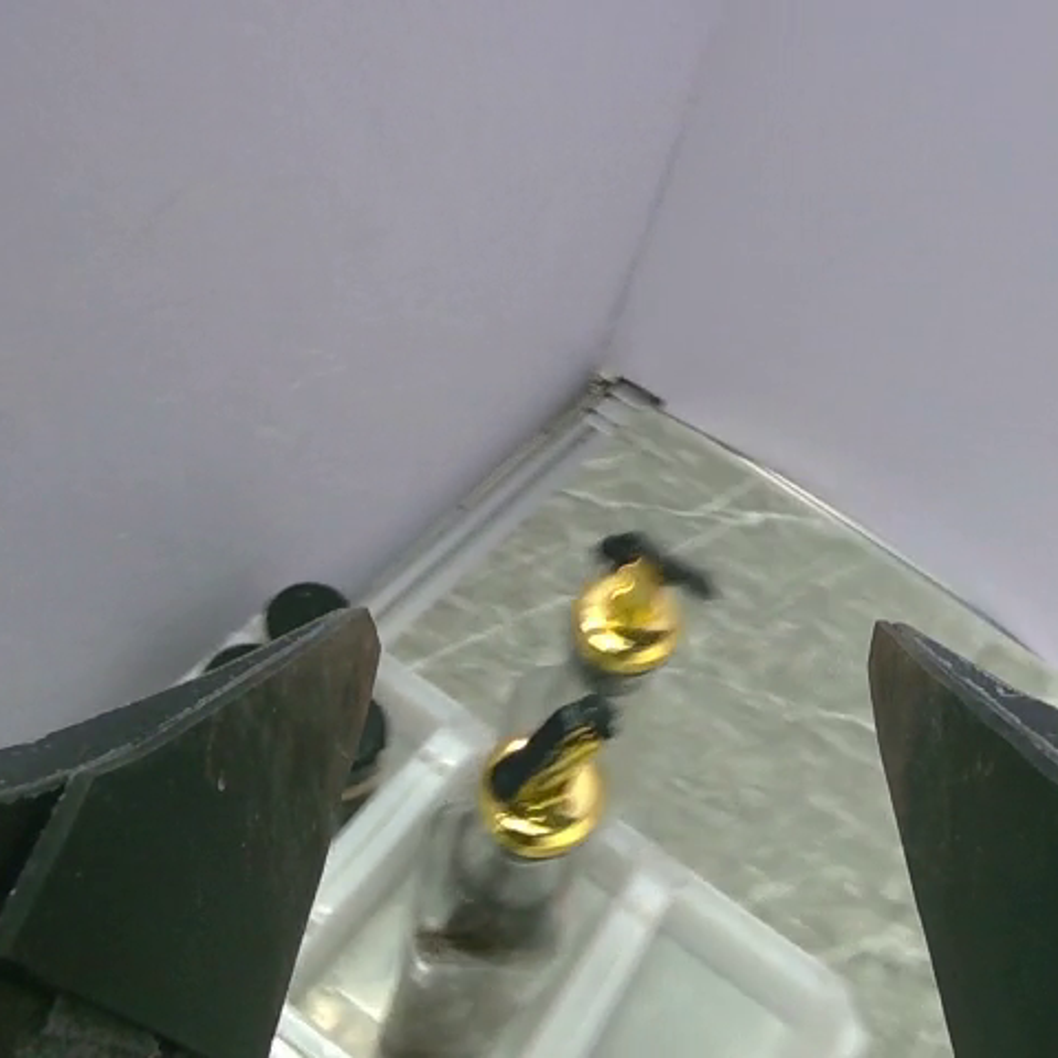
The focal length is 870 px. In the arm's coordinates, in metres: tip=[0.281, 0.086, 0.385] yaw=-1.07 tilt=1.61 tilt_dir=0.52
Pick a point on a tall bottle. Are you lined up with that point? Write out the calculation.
Tall bottle: at (505, 843)
Spot straight below the gripper: (438, 970)
Error right in the picture ≈ 0.002 m
Error up in the picture ≈ 0.007 m
Picture right, in the arm's axes = (cos(yaw), sin(yaw)) = (cos(-1.07), sin(-1.07)) = (0.480, -0.877)
Picture up, in the arm's axes = (-sin(yaw), cos(yaw)) = (0.877, 0.480)
Move = error right × picture right + error up × picture up = 0.002 × (0.480, -0.877) + 0.007 × (0.877, 0.480) = (0.007, 0.002) m
Goal = tip + move = (0.281, 0.086) + (0.007, 0.002) = (0.288, 0.088) m
Length of the move = √(0.007² + 0.002²) = 0.007 m
Lined up (within 0.02 m)? 0.007 < 0.02, so yes
